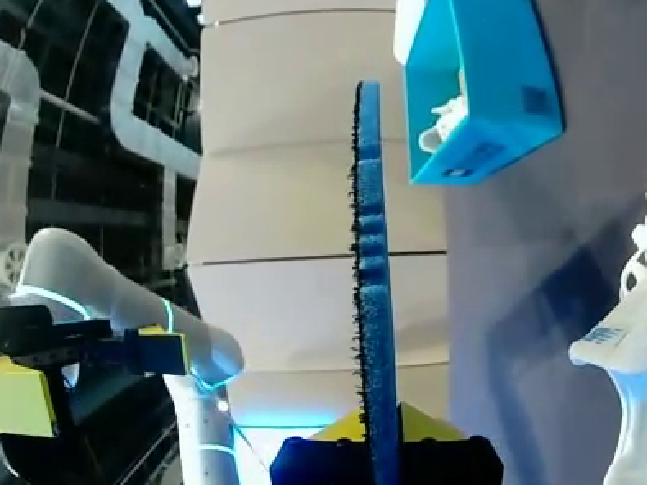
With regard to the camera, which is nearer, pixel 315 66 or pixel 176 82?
pixel 315 66

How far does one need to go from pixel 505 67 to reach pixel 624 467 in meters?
0.455

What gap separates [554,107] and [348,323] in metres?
1.627

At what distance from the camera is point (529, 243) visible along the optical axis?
0.467 metres

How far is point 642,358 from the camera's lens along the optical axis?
10.2 cm

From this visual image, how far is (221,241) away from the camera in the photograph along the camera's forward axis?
1766 millimetres

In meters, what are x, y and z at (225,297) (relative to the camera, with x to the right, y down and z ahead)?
(-0.540, 0.283, 1.808)

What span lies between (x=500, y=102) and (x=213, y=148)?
186.9 cm

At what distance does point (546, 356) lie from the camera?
16.07 inches

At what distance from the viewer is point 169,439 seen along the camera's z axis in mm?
5819

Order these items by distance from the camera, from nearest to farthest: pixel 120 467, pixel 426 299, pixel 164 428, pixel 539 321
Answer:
1. pixel 539 321
2. pixel 426 299
3. pixel 120 467
4. pixel 164 428

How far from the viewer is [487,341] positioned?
0.641 metres

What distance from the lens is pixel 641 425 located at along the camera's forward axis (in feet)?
0.471

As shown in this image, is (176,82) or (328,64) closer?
(328,64)

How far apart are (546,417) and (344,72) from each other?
1877 millimetres

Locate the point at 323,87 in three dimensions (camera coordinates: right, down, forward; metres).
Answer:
(-0.030, -0.876, 1.824)

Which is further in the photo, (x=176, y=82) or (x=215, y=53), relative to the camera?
(x=176, y=82)

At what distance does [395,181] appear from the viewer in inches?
70.33

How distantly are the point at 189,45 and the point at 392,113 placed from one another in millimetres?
5868

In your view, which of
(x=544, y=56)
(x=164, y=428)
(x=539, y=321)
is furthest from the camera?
(x=164, y=428)

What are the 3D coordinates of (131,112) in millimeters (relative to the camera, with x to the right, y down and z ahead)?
(-3407, -2288, 5041)

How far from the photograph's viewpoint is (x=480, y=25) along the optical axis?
0.367 m

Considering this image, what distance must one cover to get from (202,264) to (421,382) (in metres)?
1.457
